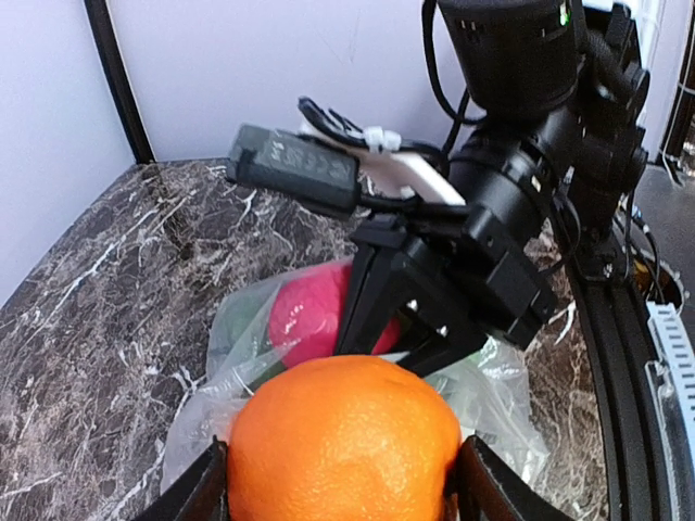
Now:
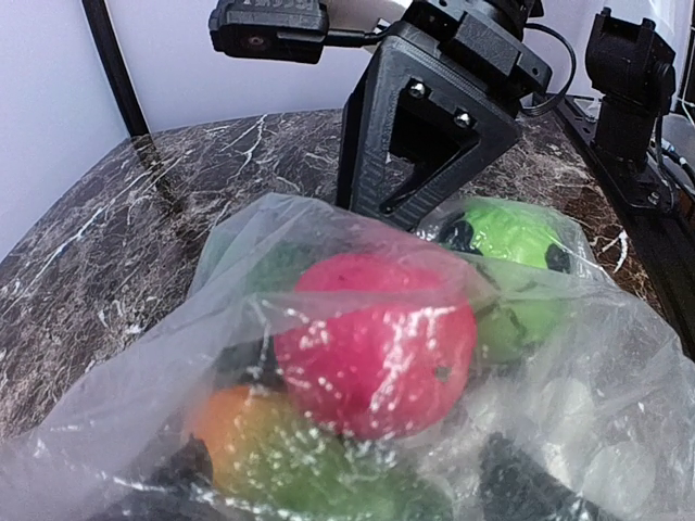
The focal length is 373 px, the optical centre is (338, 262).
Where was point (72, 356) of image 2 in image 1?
[98, 389]
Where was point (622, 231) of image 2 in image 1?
[572, 302]
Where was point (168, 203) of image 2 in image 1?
[176, 248]
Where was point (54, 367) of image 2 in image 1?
[82, 398]
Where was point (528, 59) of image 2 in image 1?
moved
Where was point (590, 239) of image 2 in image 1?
hidden
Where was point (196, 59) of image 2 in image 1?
[200, 93]
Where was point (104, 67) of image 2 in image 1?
[112, 94]
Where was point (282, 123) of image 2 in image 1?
hidden
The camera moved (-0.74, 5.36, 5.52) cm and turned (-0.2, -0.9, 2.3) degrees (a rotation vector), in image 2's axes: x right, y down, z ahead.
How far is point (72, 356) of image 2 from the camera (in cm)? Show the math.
In image 1: (98, 389)
Lens distortion: too large to triangulate
Depth ≈ 23.2 cm
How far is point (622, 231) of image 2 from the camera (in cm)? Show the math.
In image 1: (572, 302)
Lens distortion: too large to triangulate
Depth ≈ 24.5 cm
